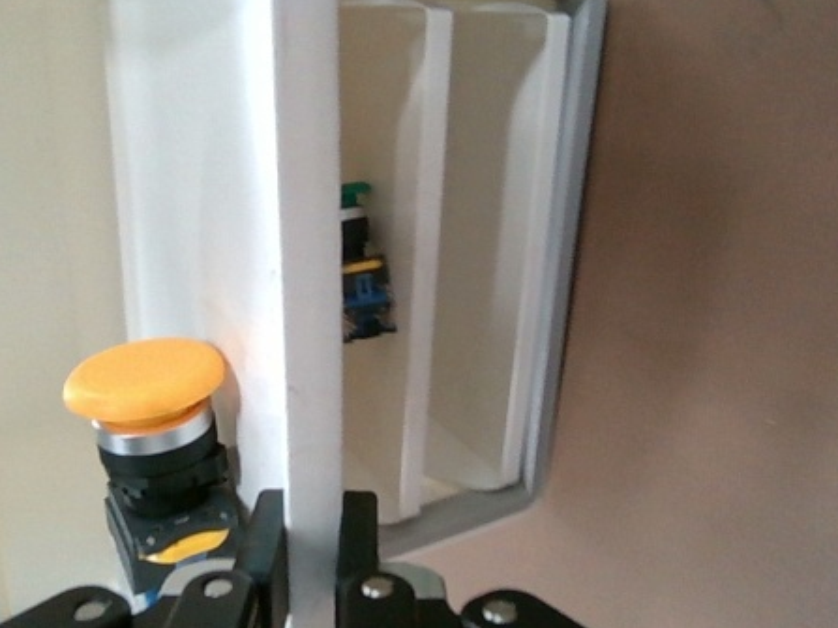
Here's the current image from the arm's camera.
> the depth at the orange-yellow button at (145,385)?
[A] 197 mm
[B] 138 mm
A
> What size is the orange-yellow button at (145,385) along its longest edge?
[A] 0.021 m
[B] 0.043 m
B
